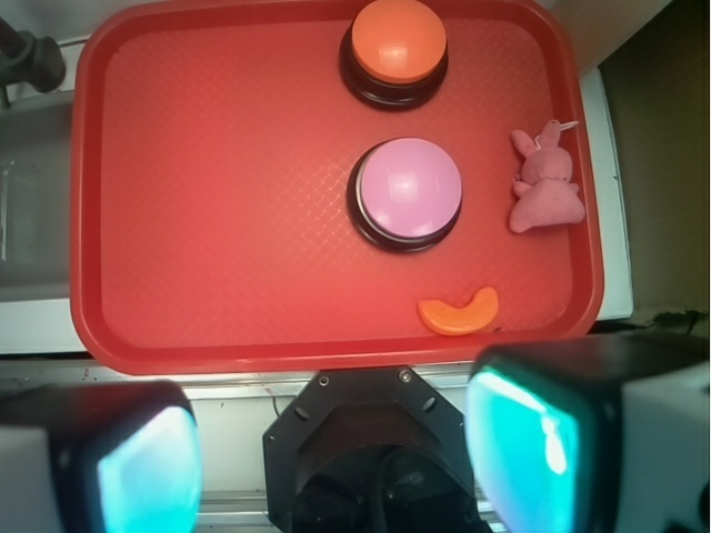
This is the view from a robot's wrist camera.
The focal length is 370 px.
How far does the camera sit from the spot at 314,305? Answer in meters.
0.287
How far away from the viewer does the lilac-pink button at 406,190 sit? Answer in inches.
10.1
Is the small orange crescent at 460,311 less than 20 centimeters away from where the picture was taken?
No.
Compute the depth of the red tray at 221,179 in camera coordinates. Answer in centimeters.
29.3
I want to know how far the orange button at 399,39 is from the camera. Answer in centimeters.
26.3
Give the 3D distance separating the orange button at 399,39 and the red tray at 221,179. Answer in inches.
6.8
